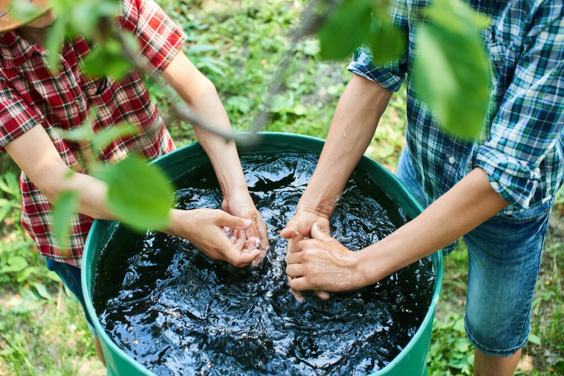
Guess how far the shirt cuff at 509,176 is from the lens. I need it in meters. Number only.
1.038
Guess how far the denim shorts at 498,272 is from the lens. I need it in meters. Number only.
1.294
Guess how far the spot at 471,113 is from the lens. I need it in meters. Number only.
0.601
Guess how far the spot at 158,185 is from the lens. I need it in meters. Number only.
0.632
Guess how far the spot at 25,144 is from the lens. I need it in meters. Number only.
1.190
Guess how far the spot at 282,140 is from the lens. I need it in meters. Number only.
1.386
